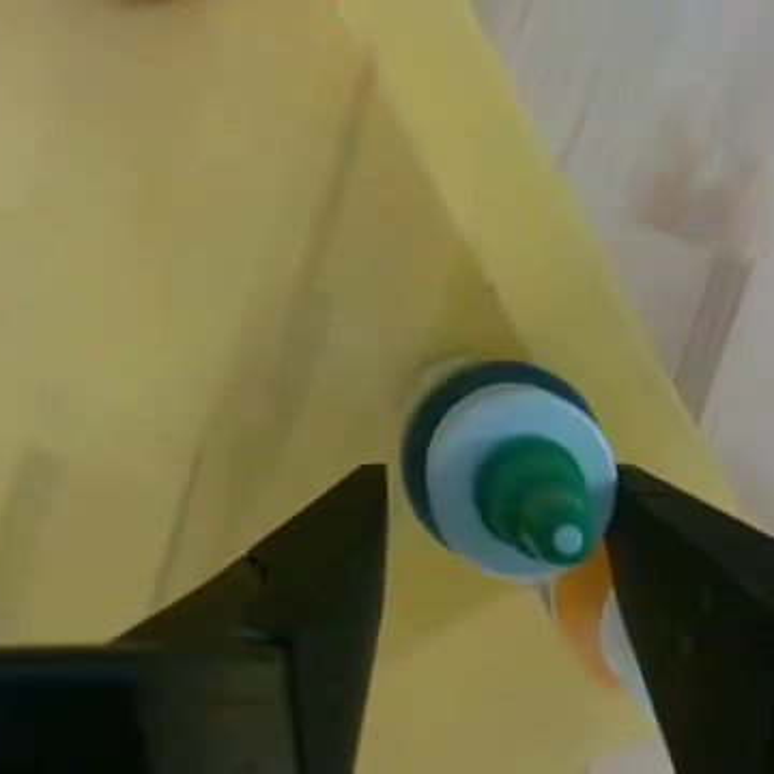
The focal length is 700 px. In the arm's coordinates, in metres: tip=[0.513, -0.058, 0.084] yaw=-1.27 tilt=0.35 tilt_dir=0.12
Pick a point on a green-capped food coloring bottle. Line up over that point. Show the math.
Green-capped food coloring bottle: at (508, 491)
Where the gripper would land: (510, 502)
Error right in the picture ≈ -0.003 m
Error up in the picture ≈ 0.004 m
Picture right, in the arm's axes = (cos(yaw), sin(yaw)) = (cos(-1.27), sin(-1.27)) = (0.296, -0.955)
Picture up, in the arm's axes = (-sin(yaw), cos(yaw)) = (0.955, 0.296)
Move = error right · picture right + error up · picture up = -0.003 · (0.296, -0.955) + 0.004 · (0.955, 0.296) = (0.003, 0.004) m
New position = tip + move = (0.513, -0.058) + (0.003, 0.004) = (0.516, -0.054) m
Length of the move = √(0.003² + 0.004²) = 0.005 m
Already lined up (within 0.02 m)? 0.005 < 0.02, so yes
